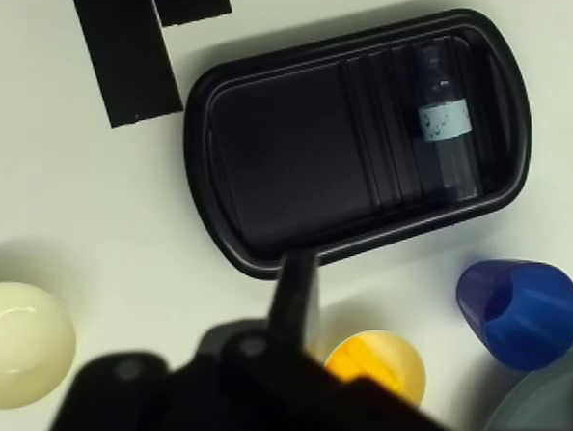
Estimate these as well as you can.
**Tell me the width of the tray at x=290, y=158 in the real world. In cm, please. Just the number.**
15.4

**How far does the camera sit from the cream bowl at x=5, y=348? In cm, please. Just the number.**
46.9

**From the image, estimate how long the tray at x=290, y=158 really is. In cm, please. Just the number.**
25.7

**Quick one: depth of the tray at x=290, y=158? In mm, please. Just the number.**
519

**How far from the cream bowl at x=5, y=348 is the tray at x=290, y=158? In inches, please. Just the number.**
9.0

